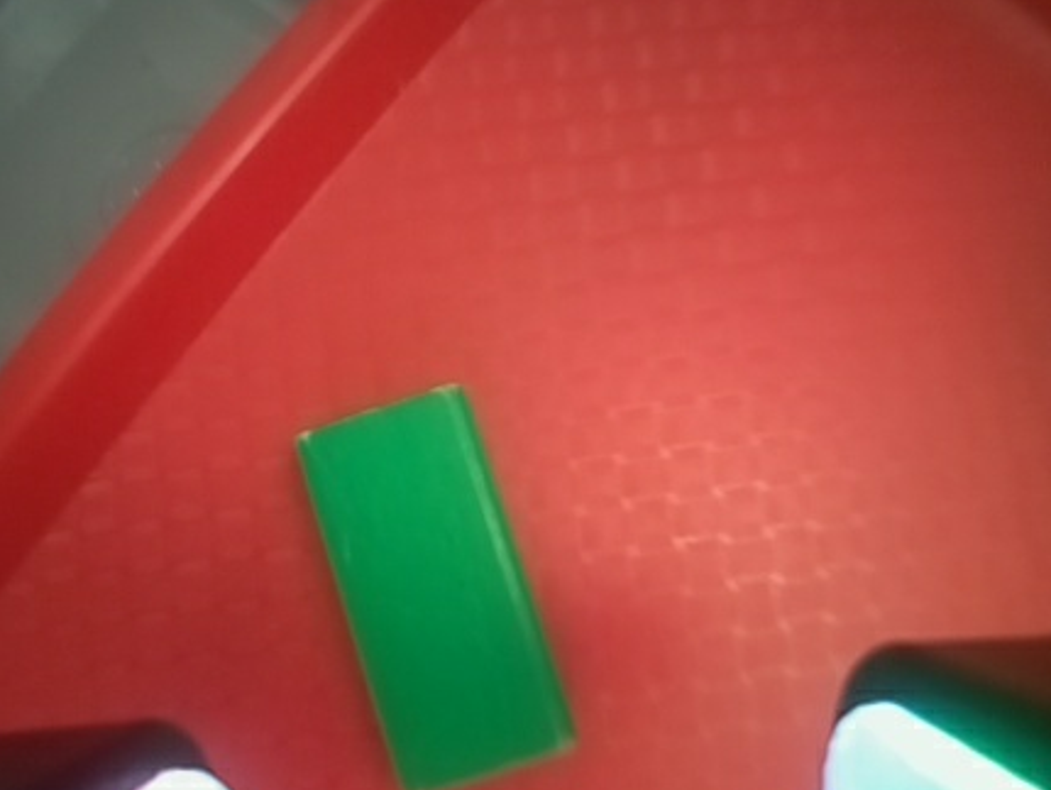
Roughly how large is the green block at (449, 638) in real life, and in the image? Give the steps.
Physical size ≈ 6.2 cm
Opposite edges: (375, 408), (494, 776)
Apparent size = √((494 - 375)² + (776 - 408)²) = 387 px
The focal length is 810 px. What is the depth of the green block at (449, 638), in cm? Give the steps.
Distance from the camera = focal length × physical size / apparent size = 810 × 6.2 / 387 = 13.0 cm
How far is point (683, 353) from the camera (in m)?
0.146
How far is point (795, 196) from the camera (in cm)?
14.9
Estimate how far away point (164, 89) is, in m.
0.158
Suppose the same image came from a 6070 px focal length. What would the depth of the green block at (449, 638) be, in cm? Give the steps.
Distance from the camera = focal length × physical size / apparent size = 6070 × 6.2 / 387 = 97.2 cm
